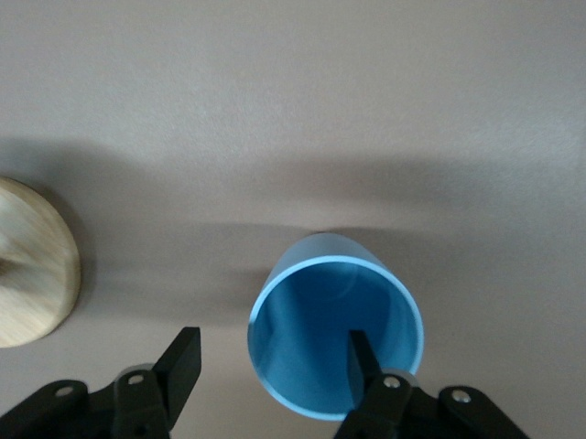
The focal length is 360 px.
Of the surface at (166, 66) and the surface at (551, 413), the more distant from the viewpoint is the surface at (551, 413).
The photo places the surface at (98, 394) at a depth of 0.11 m.
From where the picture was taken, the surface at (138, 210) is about 0.25 m away.
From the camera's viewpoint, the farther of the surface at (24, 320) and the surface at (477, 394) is the surface at (24, 320).
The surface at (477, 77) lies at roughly 0.23 m from the camera.
